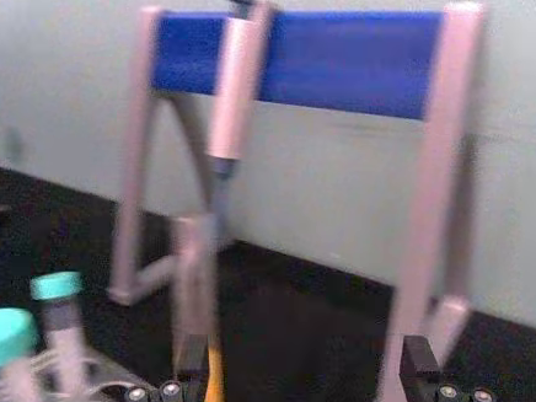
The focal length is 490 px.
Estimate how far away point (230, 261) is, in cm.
55.5
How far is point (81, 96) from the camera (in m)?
0.700
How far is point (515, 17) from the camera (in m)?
0.372
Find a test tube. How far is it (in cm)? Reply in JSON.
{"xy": [55, 289], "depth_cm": 27.3}
